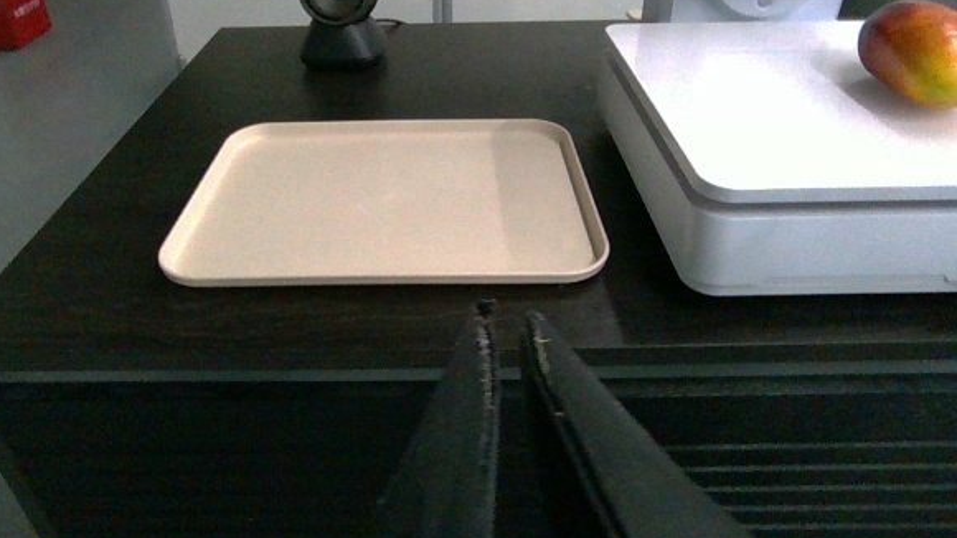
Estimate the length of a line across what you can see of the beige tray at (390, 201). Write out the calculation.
Real size ≈ 29.8 cm
Endpoints: (188, 204), (591, 200)
Apparent size = √((591 - 188)² + (204 - 200)²) = 403 px
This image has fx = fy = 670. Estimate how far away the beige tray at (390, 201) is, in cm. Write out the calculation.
Depth = focal length × real size / apparent size = 670 × 29.8 / 403 = 49.5 cm
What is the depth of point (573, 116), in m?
0.626
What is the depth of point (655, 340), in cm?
37.7
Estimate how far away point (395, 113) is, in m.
0.644
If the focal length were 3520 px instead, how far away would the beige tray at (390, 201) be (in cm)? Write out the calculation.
Depth = focal length × real size / apparent size = 3520 × 29.8 / 403 = 260.3 cm
